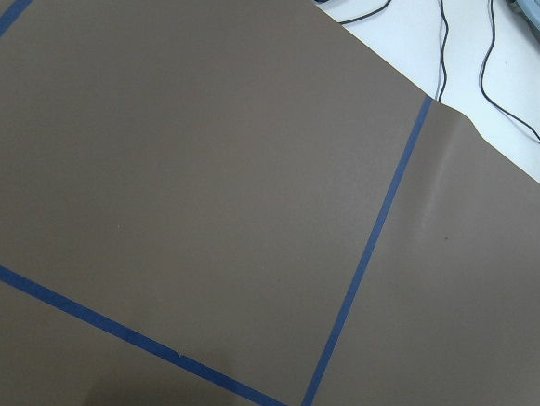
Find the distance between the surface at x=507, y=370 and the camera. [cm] roughly 51.4 cm
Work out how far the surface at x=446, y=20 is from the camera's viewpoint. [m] roughly 0.733 m
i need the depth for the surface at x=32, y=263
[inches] roughly 13.5 in
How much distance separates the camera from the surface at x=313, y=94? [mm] roughly 472 mm
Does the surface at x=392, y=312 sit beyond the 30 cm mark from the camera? yes
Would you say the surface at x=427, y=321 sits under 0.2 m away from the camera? no
